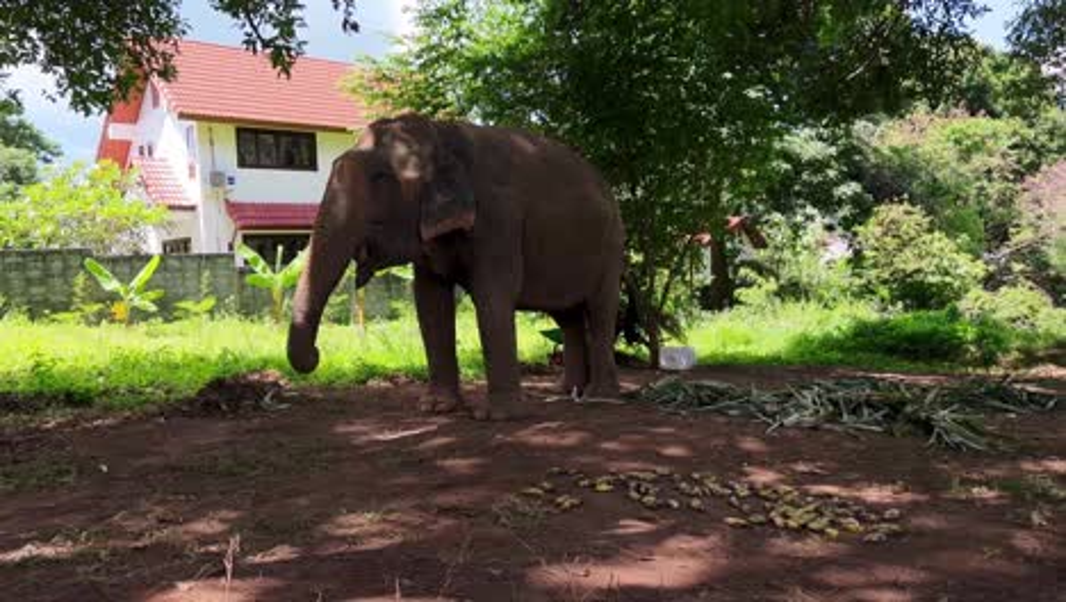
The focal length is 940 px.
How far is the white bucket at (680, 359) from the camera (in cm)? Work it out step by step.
Edge pixels: (658, 358), (696, 358)
Actual size ≈ 41.5 cm
Size in pixels = 696 - 658 = 38 px
Distance = focal length × actual size / size in pixels = 940 × 41.5 / 38 = 1026.6 cm
